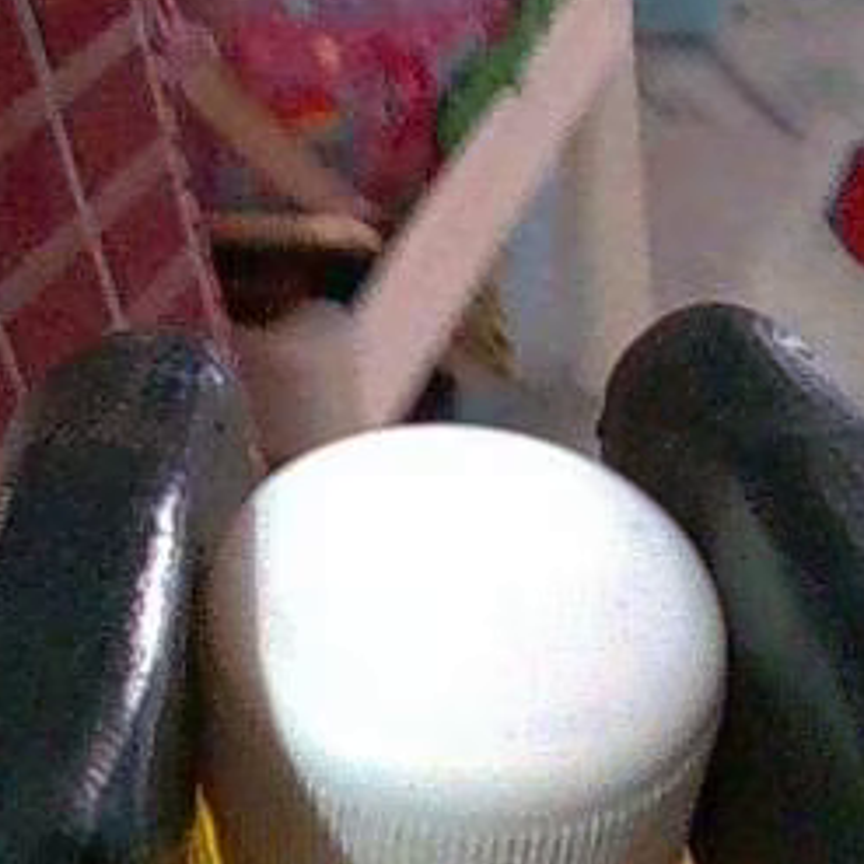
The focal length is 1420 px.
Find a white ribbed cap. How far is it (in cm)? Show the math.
Position in the image: (459, 638)
Opposite edges: (208, 717), (715, 717)
Size in the image = 715 − 208 = 507 px
Actual size ≈ 2.5 cm
Depth = focal length × actual size ÷ size in the image = 1420 × 2.5 ÷ 507 = 7.0 cm
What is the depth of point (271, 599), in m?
0.07
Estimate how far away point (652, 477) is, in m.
0.09
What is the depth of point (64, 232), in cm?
46.3
